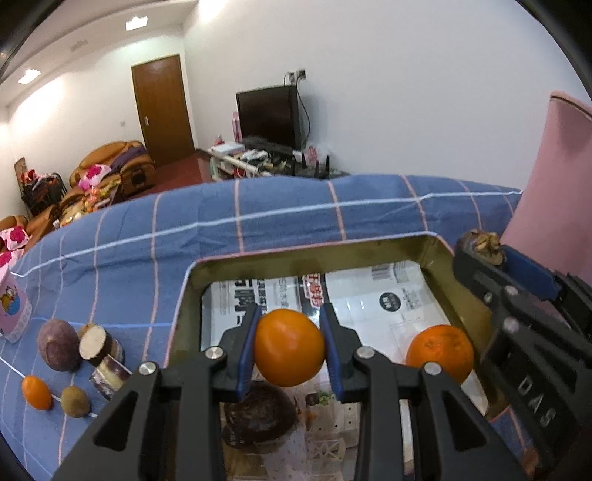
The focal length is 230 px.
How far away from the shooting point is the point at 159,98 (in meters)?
2.721

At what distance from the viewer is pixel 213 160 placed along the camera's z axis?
2071mm

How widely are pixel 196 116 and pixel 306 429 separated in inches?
165.42

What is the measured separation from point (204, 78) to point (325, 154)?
8.238 ft

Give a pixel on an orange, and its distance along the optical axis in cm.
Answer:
(289, 348), 9.0 cm

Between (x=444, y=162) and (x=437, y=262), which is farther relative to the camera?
(x=444, y=162)

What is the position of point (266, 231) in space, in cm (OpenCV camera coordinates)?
(-1.9, -1.9, 19.7)

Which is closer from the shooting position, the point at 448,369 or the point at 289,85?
the point at 448,369

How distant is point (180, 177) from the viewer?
2821 mm

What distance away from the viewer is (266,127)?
1468 millimetres

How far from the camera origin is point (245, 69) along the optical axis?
1.558 meters

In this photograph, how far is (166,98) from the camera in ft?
9.182

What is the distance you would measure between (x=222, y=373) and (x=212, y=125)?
3.365 m

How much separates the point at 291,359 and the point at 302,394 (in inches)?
2.19

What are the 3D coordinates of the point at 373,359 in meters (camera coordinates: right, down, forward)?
(0.031, 0.039, 0.073)

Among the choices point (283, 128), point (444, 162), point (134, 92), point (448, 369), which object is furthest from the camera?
point (134, 92)

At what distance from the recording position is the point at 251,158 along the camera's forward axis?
1522 millimetres

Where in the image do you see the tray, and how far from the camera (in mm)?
(187, 292), 138 mm

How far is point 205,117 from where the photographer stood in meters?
2.800
